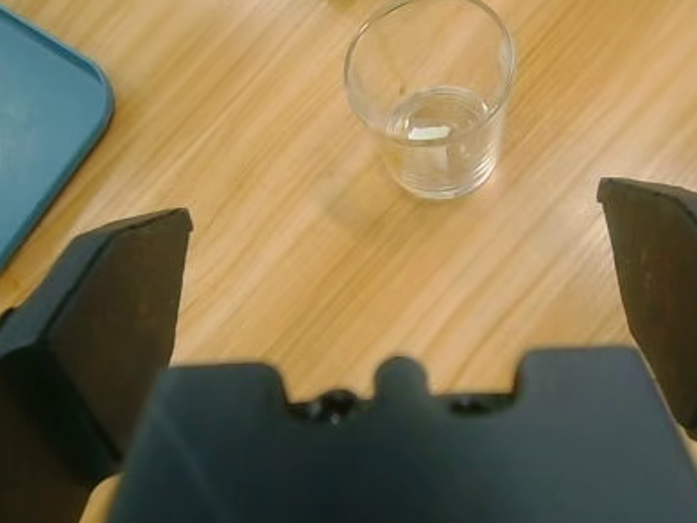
How far away from the viewer does the spot at (402, 305) sit in centimeters? Digits only.
Answer: 28.4
Could you estimate how far the spot at (224, 101) is from the camera in centimeters? Digits only.
Answer: 33.6
Which has the lower depth value, the spot at (6, 163) or the spot at (556, 67)?
Answer: spot at (556, 67)
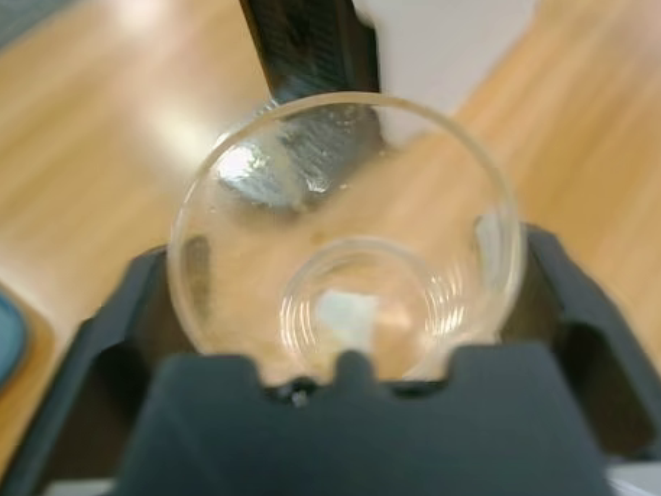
How far away from the viewer does the spot at (60, 94) sit in centimeters? Digits only.
Answer: 39.5
Could you estimate how far the spot at (640, 230) is from the camera in centimeters? Digits only.
Answer: 24.2
Which has the lower depth value, the spot at (401, 420) or the spot at (634, 154)?
Answer: spot at (401, 420)
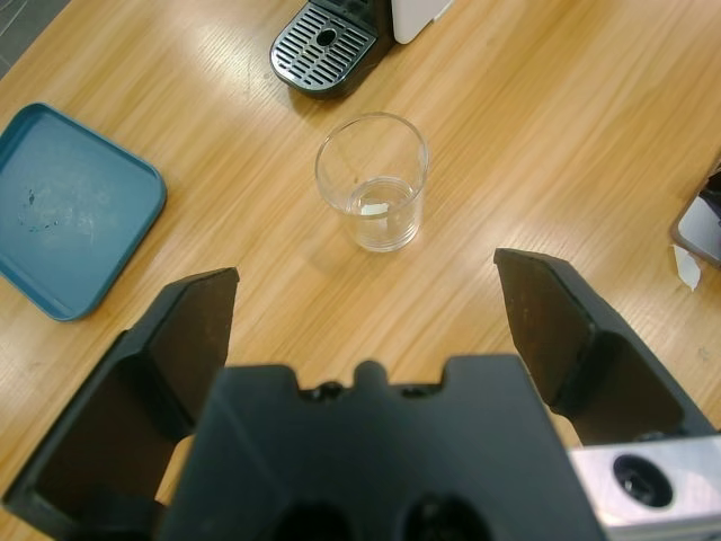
How far away from the viewer does the teal tray near (71, 207) sit in centimeters? Digits only.
Answer: 33.5
Could you estimate how far the spot at (36, 124) is from the camera in centimeters? Digits only.
Answer: 36.3
Which has the lower depth value, the spot at (181, 129) or the spot at (63, 25)?
Answer: spot at (181, 129)
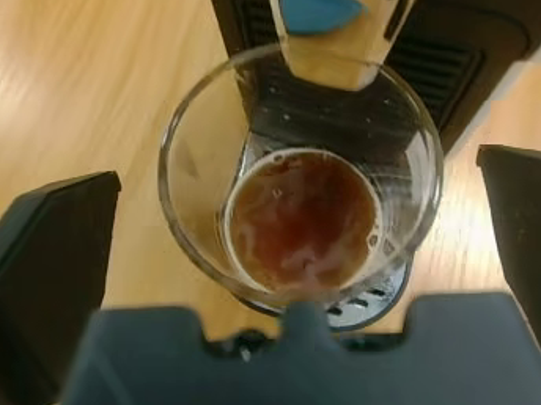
How far away from the viewer does the spot at (403, 112) sit in centimeters? Digits only.
Answer: 12.4
Could you estimate how far the spot at (299, 38) is from the camera in centimeters? Digits only.
Answer: 8.3
Which has the lower depth value, the spot at (464, 154) or the spot at (24, 386)?
Answer: spot at (24, 386)
